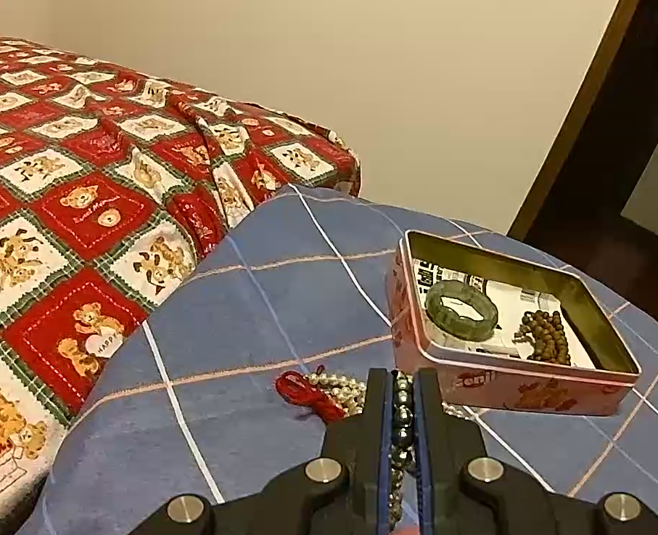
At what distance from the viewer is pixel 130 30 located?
1.55 metres

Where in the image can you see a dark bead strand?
(402, 419)

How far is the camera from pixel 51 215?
1.047 feet

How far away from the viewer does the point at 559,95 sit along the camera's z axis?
48.56 inches

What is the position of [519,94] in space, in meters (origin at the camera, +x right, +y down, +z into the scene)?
(0.603, -0.570, 1.280)

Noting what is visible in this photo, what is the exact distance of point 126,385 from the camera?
22.1 centimetres

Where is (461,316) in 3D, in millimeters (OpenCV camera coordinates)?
(106, 40, 347)

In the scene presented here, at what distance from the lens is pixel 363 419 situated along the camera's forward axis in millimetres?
97

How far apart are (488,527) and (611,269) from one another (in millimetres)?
2934

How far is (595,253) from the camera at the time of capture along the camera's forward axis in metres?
2.50

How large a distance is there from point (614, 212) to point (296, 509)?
3439 mm

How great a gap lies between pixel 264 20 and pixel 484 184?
980 millimetres

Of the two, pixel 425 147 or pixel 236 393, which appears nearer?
pixel 236 393

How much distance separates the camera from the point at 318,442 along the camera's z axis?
238 millimetres

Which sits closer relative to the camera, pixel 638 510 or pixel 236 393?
pixel 638 510

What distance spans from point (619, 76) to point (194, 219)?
303.9 centimetres

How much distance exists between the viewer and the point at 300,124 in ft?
2.44

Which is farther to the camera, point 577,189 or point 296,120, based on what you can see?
point 577,189
